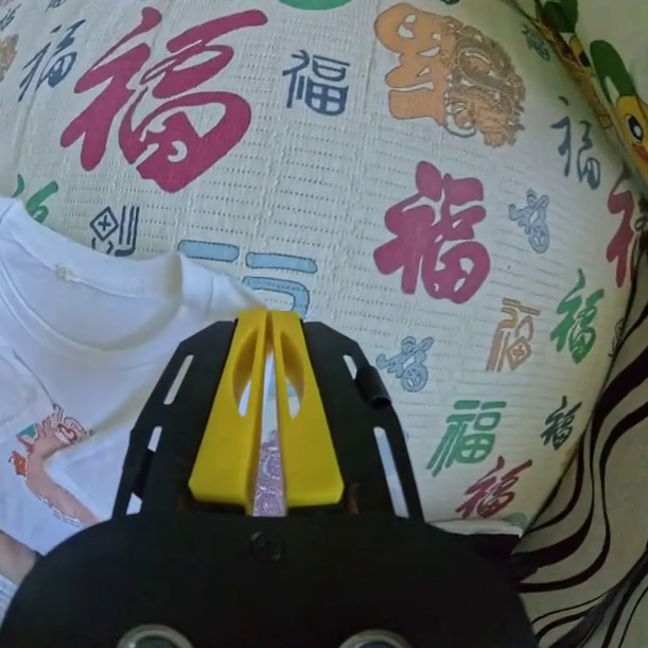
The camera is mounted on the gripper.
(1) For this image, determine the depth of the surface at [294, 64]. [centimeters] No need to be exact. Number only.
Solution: 19
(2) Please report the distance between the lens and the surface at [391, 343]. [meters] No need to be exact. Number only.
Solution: 0.25
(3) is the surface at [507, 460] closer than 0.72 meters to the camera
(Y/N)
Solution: Y
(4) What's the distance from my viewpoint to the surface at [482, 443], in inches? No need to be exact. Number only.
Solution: 12
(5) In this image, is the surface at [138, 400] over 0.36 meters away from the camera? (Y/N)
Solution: N
